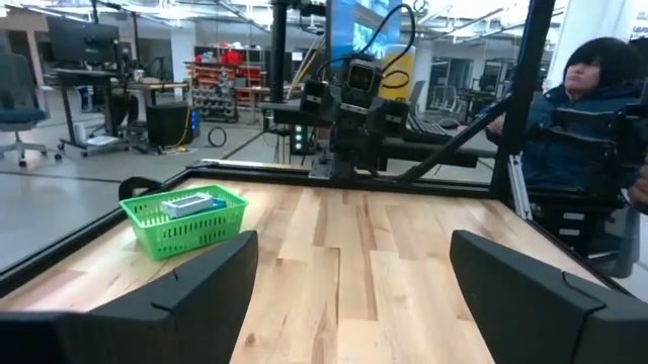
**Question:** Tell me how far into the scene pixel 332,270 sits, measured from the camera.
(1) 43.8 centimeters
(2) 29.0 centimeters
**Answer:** (1) 43.8 centimeters

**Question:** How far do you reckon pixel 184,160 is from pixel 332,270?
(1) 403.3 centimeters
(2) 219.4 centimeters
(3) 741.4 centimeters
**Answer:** (1) 403.3 centimeters

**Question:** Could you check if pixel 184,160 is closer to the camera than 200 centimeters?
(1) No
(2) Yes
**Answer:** (1) No

